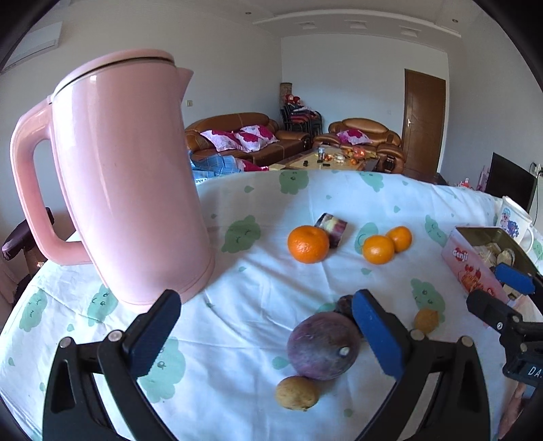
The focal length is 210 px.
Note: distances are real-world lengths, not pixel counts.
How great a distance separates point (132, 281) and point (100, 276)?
0.055 m

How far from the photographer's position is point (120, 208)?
0.127m

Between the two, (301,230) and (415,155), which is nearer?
(301,230)

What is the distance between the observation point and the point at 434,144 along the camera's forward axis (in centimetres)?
280.5

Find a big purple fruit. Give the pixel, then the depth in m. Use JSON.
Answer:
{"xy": [322, 345], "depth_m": 0.108}

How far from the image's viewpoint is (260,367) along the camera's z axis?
0.134 metres

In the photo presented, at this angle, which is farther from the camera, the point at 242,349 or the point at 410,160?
the point at 410,160

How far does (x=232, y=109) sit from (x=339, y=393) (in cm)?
348.4

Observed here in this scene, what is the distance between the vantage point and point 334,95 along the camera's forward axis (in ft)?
11.014

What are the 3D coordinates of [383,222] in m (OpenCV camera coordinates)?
(0.180, -0.015, 0.281)

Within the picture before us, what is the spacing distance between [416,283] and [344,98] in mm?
4360

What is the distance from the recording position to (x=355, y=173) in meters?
0.308

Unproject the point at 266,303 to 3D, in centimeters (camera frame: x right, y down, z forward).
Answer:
(0.1, 6.7, 18.6)

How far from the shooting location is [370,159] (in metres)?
1.933

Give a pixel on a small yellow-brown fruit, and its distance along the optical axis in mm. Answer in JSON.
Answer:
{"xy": [297, 392], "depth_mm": 100}

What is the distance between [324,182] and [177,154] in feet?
0.714

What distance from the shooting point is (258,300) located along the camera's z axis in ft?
0.621

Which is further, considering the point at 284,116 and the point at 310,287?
the point at 284,116

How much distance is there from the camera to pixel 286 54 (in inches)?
128.75
